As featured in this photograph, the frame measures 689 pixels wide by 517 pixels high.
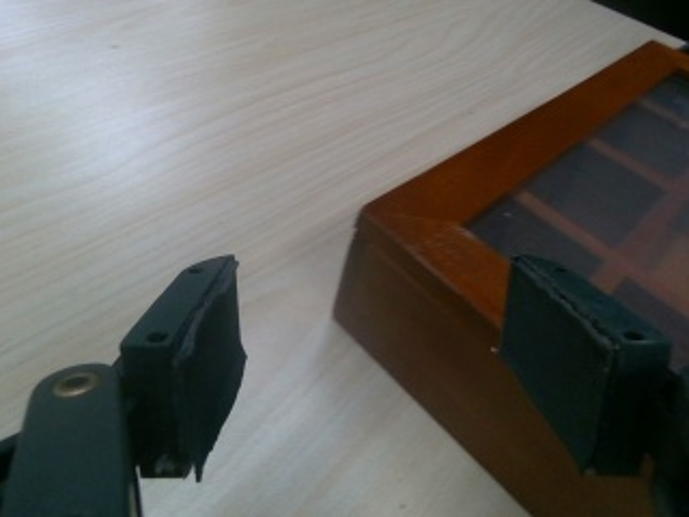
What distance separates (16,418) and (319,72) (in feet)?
0.867

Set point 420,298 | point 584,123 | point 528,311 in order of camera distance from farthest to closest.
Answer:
point 584,123
point 420,298
point 528,311

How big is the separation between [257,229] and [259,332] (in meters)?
0.055

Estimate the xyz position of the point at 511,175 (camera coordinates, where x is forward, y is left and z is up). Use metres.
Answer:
(0.182, -0.064, 0.032)

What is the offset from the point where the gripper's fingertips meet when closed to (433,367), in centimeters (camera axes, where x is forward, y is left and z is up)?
(4.7, -2.5, -3.0)

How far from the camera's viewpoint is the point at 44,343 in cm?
16.4

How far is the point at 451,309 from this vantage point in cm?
14.3

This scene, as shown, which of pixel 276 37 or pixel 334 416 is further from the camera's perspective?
pixel 276 37

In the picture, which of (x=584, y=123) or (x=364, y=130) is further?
(x=364, y=130)

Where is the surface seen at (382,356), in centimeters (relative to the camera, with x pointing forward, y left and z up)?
(17.8, -1.4, -3.7)

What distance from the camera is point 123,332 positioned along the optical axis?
0.172 m

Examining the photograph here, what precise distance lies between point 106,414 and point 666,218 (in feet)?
0.689

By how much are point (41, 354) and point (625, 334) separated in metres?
0.176

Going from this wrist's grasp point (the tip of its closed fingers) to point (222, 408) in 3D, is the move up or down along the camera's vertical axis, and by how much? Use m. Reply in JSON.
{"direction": "down", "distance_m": 0.020}

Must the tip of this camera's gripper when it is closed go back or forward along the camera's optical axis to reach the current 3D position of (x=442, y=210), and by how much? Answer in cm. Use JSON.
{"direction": "forward", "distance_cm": 4.7}

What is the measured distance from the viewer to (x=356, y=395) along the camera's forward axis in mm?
173

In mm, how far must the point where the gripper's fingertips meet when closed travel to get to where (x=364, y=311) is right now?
61

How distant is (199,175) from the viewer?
23.3 cm

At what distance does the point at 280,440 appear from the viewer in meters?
0.157

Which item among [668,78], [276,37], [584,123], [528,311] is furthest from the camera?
[276,37]

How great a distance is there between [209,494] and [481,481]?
90 mm

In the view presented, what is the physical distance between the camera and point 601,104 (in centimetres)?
23.2

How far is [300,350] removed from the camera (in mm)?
181

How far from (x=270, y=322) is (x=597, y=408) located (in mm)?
134

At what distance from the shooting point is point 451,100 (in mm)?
324

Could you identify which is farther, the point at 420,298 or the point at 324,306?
the point at 324,306

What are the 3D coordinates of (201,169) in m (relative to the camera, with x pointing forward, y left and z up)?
(0.236, 0.073, 0.046)
